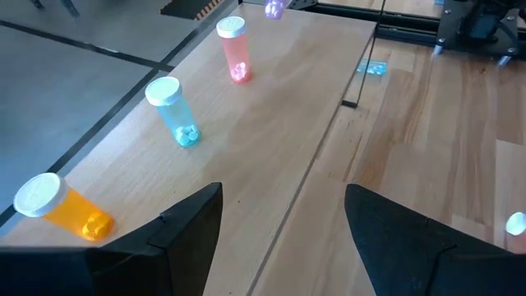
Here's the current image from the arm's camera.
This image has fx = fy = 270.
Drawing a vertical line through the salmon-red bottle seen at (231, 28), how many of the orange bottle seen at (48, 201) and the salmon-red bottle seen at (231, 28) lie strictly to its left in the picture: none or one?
One.
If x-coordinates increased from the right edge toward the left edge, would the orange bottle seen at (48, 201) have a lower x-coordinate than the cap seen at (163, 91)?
No.
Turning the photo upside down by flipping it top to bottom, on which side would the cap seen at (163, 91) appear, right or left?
Left.
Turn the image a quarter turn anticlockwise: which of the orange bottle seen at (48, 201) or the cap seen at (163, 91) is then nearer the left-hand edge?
The cap.
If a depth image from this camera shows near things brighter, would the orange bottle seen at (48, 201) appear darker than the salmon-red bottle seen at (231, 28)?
No.
